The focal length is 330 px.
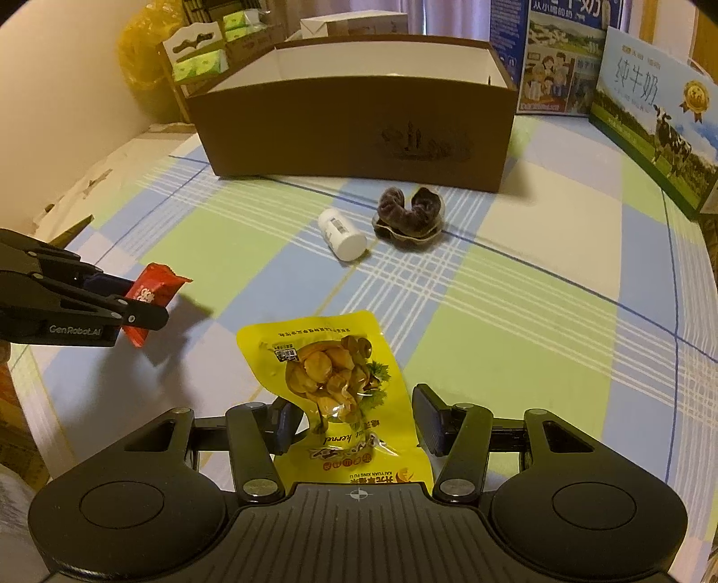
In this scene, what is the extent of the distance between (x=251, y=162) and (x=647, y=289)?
43.9 centimetres

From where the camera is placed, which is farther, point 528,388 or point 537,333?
point 537,333

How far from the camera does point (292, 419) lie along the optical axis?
4.13 inches

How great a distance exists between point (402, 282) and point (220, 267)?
0.162 meters

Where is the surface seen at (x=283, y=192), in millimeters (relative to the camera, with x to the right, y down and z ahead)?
(-81, -127, 342)

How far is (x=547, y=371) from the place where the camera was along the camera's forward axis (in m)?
0.204

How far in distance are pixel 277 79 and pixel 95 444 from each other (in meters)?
0.559

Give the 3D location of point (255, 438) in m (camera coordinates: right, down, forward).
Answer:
(-0.026, 0.032, 0.077)

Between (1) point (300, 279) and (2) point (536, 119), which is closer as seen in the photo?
(1) point (300, 279)

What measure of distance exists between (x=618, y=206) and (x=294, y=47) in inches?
20.32

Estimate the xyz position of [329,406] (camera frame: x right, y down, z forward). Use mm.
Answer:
(-11, 37, 125)

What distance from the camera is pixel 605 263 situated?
25.1 cm

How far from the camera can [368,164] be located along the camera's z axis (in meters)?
0.321

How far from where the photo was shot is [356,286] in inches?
10.22

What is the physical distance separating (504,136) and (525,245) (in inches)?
4.04

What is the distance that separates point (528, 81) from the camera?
375mm

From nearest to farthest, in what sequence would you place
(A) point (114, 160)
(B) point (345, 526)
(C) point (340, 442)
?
(B) point (345, 526), (C) point (340, 442), (A) point (114, 160)

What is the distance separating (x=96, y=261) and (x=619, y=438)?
0.539 meters

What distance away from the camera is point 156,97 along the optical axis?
3.802 ft

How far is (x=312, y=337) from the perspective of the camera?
0.136 metres

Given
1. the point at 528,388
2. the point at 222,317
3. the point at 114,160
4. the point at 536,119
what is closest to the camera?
the point at 528,388

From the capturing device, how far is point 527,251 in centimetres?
26.6

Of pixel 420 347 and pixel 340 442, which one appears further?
pixel 420 347
